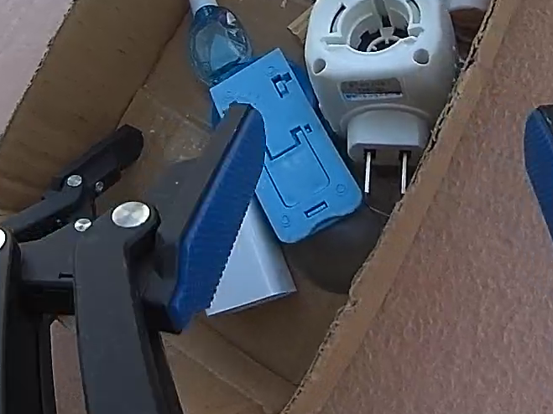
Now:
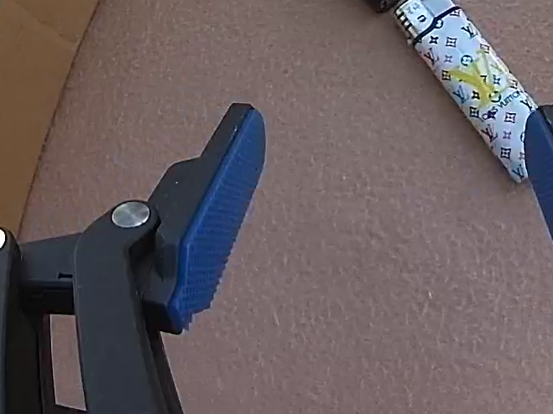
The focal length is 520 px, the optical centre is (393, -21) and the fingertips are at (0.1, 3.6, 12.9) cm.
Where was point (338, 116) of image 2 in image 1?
out of view
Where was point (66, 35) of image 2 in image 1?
[483, 83]
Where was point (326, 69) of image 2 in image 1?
out of view
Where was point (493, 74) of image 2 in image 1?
out of view
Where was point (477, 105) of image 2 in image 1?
out of view
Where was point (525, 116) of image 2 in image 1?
out of view
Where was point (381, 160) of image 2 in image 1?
out of view
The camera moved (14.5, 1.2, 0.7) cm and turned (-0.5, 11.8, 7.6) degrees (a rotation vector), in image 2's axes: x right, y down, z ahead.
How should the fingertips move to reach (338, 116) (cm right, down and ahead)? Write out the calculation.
In image 1: out of view, so can't triangulate
Estimated depth ≈ 19.1 cm
Right of the camera ≈ -2.1 cm
Down from the camera ≈ 5.2 cm
Offset = (right, down, depth) - fingertips = (-2.1, 5.2, 19.1) - (0.1, 3.6, 12.9) = (-2.2, 1.6, 6.2) cm
Between the fingers? no
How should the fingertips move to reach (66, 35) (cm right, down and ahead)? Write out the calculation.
In image 1: (483, 83)
Lens distortion: too large to triangulate
Estimated depth ≈ 19.8 cm
Right of the camera ≈ -14.6 cm
Down from the camera ≈ 2.5 cm
Offset = (right, down, depth) - fingertips = (-14.6, 2.5, 19.8) - (0.1, 3.6, 12.9) = (-14.7, -1.1, 6.9) cm
Between the fingers? no
